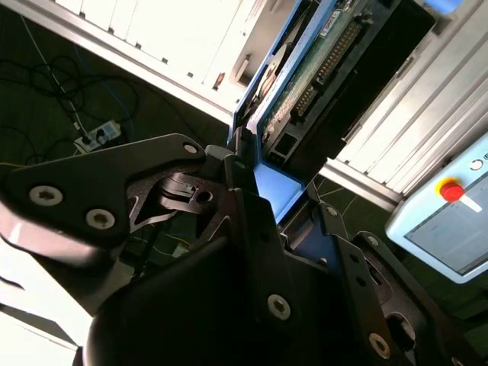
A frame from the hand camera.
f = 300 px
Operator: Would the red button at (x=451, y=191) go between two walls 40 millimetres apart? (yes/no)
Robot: yes
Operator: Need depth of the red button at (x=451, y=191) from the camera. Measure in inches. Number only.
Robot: 17.6
